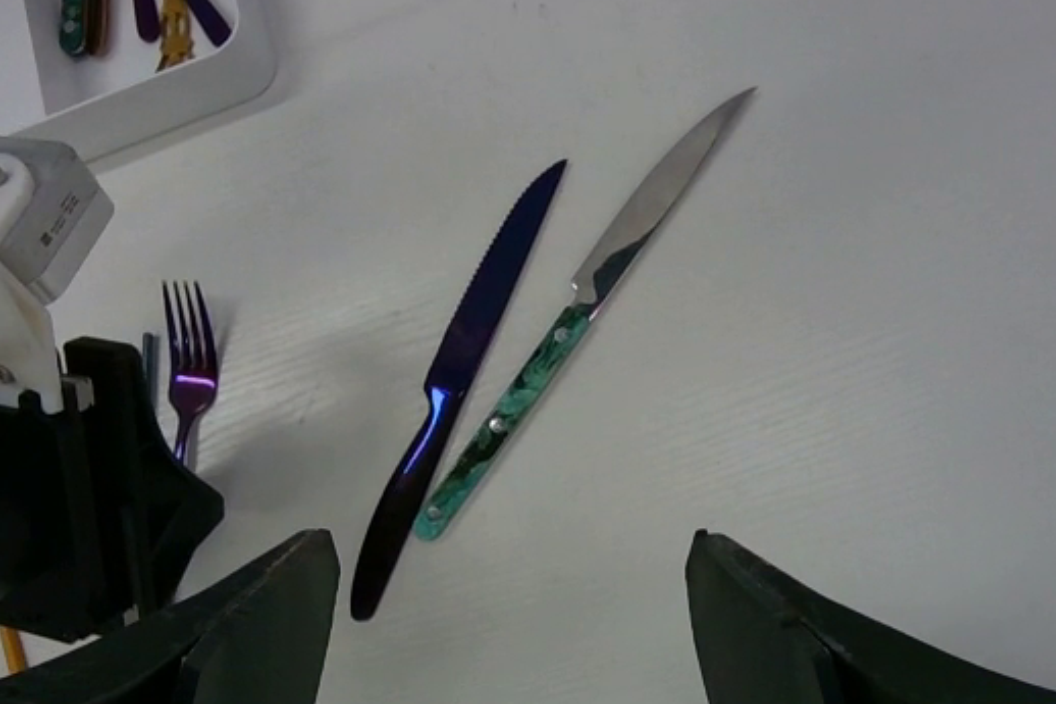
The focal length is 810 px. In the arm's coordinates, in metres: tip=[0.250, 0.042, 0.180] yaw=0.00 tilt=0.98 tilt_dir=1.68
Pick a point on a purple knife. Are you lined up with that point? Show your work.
Purple knife: at (463, 370)
Going straight down, the gripper lands at: (590, 541)
Error right in the picture ≈ -0.053 m
Error up in the picture ≈ 0.073 m
Picture right, in the arm's axes = (cos(yaw), sin(yaw)) = (cos(0.00), sin(0.00)) = (1.000, 0.000)
Picture up, in the arm's axes = (-sin(yaw), cos(yaw)) = (0.000, 1.000)
Move = error right × picture right + error up × picture up = -0.053 × (1.000, 0.000) + 0.073 × (0.000, 1.000) = (-0.053, 0.073) m
Target = tip + move = (0.250, 0.042) + (-0.053, 0.073) = (0.197, 0.115) m
Distance to move = √((-0.053)² + 0.073²) = 0.090 m
Lined up (within 0.02 m)? 0.090 ≥ 0.02, so no
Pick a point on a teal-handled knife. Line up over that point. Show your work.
Teal-handled knife: at (565, 349)
Going straight down, the gripper lands at: (590, 541)
Error right in the picture ≈ -0.009 m
Error up in the picture ≈ 0.079 m
Picture right, in the arm's axes = (cos(yaw), sin(yaw)) = (cos(0.00), sin(0.00)) = (1.000, 0.000)
Picture up, in the arm's axes = (-sin(yaw), cos(yaw)) = (0.000, 1.000)
Move = error right × picture right + error up × picture up = -0.009 × (1.000, 0.000) + 0.079 × (0.000, 1.000) = (-0.009, 0.079) m
Target = tip + move = (0.250, 0.042) + (-0.009, 0.079) = (0.241, 0.121) m
Distance to move = √((-0.009)² + 0.079²) = 0.080 m
Lined up to begin with (within 0.02 m)? 0.080 ≥ 0.02, so no
